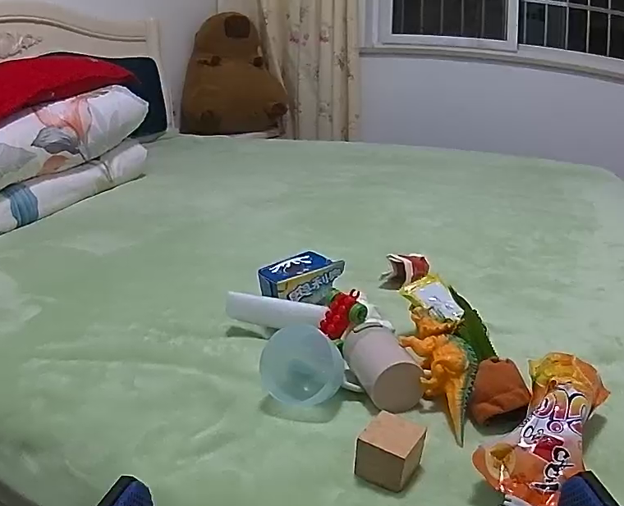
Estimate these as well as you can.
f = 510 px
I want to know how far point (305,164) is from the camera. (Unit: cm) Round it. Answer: 150 centimeters.
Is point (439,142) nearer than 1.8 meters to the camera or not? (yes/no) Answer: No.
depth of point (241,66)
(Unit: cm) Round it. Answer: 248 centimeters.
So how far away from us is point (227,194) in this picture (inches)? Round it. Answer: 46 inches.
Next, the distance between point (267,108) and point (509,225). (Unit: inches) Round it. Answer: 72 inches.
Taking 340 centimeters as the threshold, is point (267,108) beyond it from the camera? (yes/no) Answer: No.
